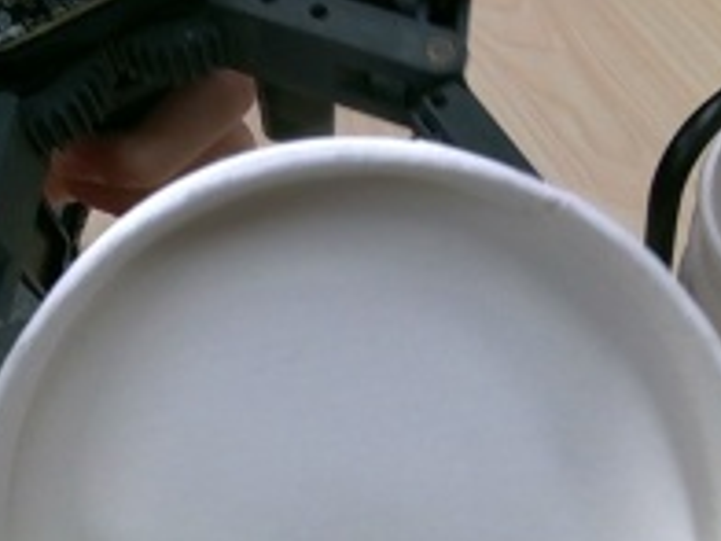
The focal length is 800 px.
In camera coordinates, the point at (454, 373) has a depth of 7 centimeters.
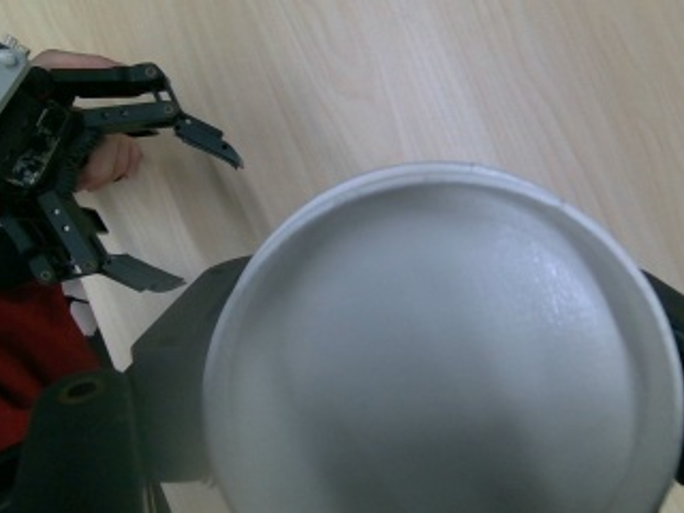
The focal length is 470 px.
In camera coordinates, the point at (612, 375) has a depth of 7 centimeters.
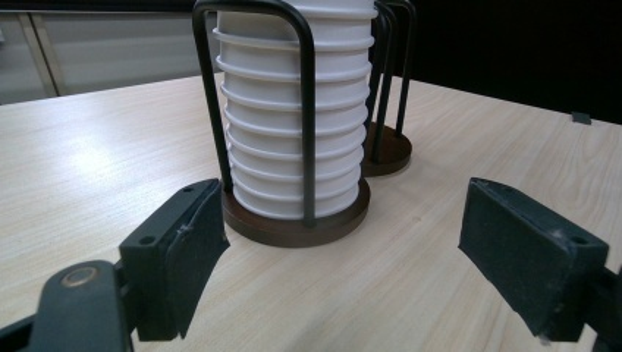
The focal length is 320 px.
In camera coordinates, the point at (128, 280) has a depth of 7 centimeters.
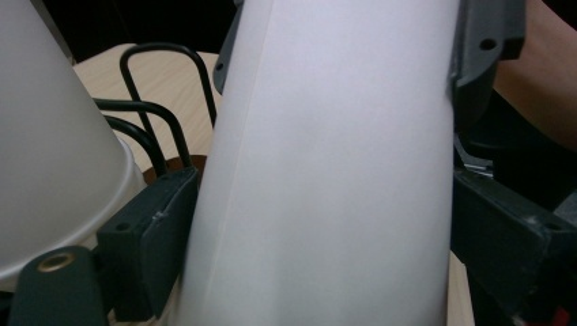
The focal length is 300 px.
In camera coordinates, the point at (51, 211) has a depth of 10 centimeters.
